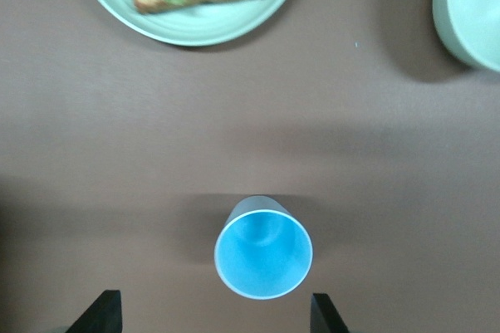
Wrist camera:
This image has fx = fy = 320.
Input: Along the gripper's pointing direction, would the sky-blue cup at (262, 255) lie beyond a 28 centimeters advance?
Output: no
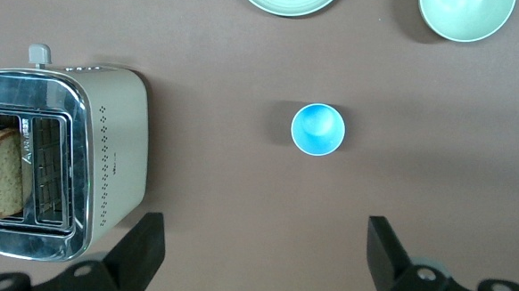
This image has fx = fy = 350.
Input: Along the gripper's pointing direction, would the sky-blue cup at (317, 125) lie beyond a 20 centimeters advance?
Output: yes
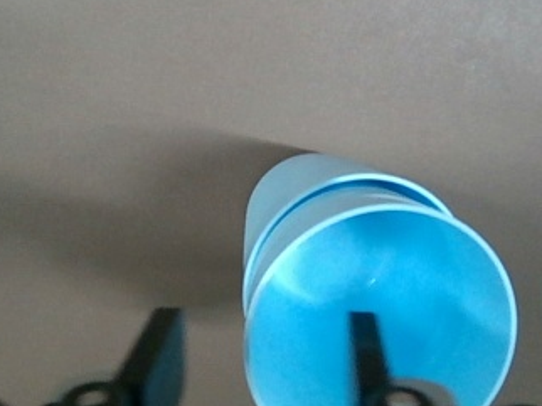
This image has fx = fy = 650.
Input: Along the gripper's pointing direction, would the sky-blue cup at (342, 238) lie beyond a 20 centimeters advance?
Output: no
